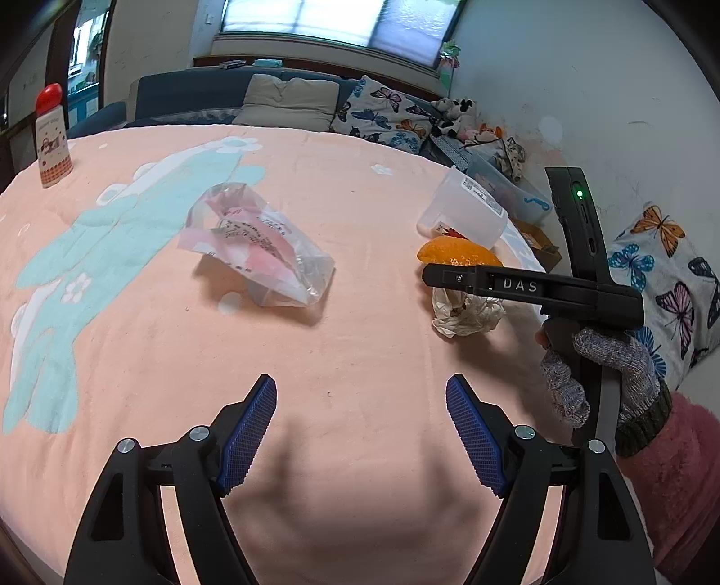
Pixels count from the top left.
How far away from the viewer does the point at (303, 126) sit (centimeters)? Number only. 135.6
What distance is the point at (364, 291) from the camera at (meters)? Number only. 0.241
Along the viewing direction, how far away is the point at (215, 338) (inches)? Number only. 6.8
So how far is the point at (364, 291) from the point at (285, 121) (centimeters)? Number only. 157.2
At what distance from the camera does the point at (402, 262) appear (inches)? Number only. 11.2
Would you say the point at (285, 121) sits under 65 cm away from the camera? nope
